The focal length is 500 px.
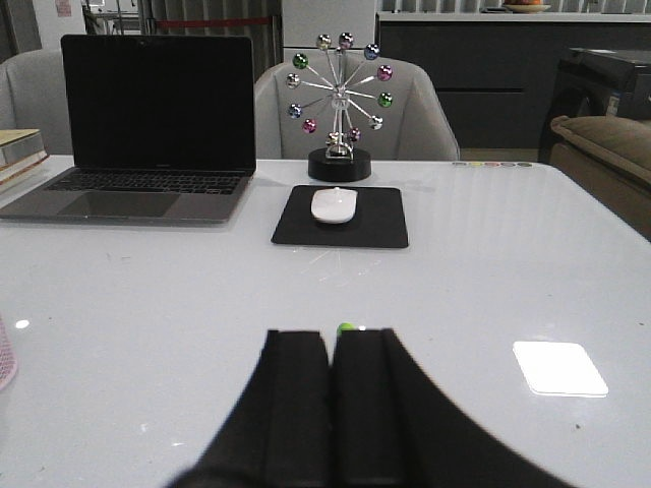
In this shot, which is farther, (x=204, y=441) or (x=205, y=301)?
(x=205, y=301)

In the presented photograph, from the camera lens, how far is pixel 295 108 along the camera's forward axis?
77.5cm

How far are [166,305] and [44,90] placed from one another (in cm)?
92.0

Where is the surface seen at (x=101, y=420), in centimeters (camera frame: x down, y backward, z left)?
(12.8, -34.4, 15.0)

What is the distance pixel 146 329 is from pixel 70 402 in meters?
0.09

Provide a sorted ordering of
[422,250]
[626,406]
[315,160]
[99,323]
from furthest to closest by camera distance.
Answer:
[315,160], [422,250], [99,323], [626,406]

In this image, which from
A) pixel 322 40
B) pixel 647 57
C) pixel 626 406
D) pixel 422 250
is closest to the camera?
pixel 626 406

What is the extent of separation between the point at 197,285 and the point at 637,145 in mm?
1190

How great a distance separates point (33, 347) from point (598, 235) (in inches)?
23.99

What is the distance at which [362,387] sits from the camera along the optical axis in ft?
0.31

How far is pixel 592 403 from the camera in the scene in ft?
1.17

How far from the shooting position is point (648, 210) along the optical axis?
1122 millimetres

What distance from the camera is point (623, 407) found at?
13.83 inches

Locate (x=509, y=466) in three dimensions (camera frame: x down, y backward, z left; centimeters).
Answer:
(3.3, -7.2, -2.7)

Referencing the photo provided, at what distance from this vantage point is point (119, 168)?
0.81m

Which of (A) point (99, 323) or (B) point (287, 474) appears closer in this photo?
(B) point (287, 474)

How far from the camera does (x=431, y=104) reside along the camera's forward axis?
3.156ft

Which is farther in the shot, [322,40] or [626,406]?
[322,40]

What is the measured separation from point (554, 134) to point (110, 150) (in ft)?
4.65

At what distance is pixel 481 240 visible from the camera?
596mm

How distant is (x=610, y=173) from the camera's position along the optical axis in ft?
4.20

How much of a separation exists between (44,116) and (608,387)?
1215 millimetres

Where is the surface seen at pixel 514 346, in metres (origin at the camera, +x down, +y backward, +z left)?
(0.094, -0.414, -0.158)
